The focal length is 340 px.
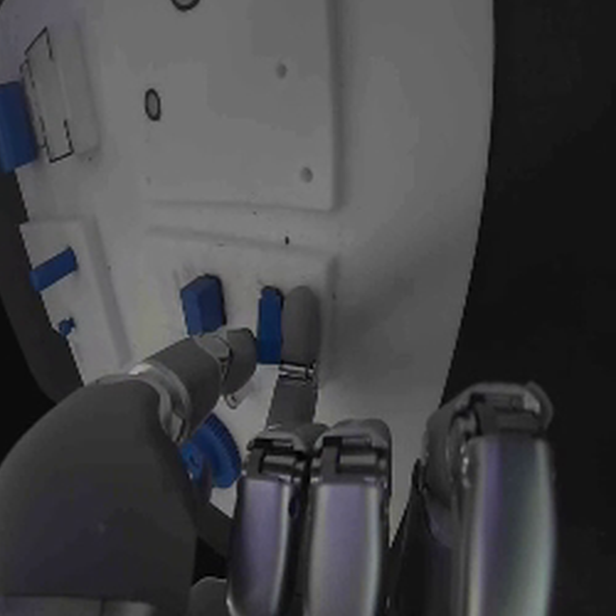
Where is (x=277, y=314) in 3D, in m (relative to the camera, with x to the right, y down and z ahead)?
(-0.013, 0.002, 0.139)

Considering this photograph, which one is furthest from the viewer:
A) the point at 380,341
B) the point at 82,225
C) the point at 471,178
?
the point at 82,225

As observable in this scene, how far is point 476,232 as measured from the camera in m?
0.11

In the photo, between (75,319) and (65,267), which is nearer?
(65,267)

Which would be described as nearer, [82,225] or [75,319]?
[82,225]

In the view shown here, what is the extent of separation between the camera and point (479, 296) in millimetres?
122

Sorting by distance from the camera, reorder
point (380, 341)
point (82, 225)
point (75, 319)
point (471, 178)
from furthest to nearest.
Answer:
point (75, 319) > point (82, 225) > point (380, 341) > point (471, 178)

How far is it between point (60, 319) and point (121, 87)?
0.753 ft

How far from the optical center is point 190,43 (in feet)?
0.40

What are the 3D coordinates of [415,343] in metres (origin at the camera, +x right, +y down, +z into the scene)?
(0.044, 0.010, 0.135)

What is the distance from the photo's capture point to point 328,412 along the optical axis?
17.0 cm

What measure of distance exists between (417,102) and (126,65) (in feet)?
0.44

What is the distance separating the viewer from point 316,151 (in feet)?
0.39

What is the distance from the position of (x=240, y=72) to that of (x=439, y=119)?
0.07 m

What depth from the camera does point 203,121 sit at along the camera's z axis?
0.13m

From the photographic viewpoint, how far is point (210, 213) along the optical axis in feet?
0.53

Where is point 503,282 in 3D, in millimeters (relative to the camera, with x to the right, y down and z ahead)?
(72, -10, 116)

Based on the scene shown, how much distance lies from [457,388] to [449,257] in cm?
4.6

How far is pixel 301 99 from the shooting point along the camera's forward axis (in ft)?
0.37

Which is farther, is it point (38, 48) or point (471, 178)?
point (38, 48)

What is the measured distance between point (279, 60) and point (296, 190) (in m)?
0.04

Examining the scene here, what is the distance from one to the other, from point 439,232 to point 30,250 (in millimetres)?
353

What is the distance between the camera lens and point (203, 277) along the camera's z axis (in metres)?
0.16
